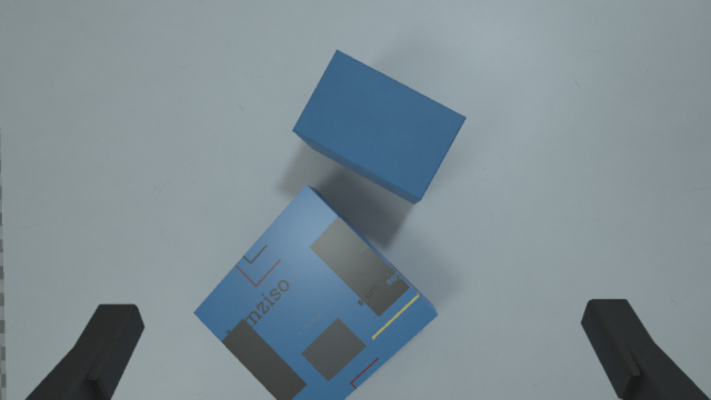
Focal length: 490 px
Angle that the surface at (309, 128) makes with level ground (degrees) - 0°
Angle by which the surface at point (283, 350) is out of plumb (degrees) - 74°
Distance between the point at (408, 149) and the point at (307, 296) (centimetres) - 11.1 cm
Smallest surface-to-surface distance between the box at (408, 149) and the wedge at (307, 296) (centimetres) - 2.1 cm
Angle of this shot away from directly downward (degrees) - 5°
